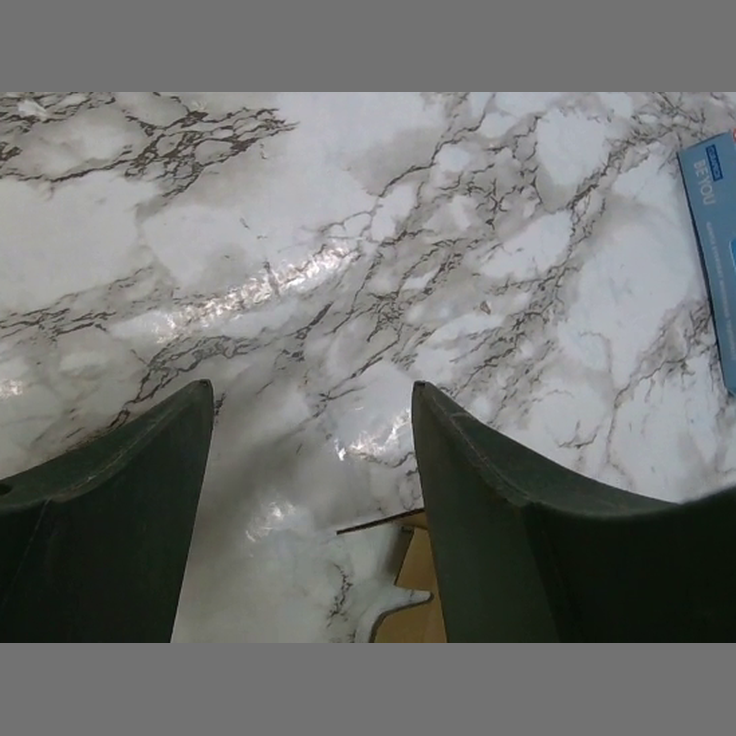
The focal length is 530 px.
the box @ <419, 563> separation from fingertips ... 10.0 cm
